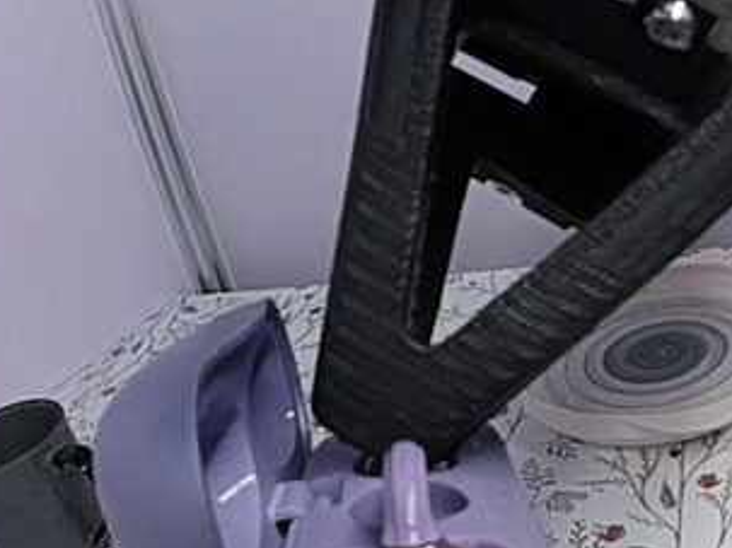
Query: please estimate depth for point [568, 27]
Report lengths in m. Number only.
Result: 0.101
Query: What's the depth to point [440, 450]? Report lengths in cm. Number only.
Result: 9.7
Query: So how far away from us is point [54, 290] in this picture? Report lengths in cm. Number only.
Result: 75.8
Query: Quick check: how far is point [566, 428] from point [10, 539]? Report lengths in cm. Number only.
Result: 32.4
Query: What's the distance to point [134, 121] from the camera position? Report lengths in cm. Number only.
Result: 86.0
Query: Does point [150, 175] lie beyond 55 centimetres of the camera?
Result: yes
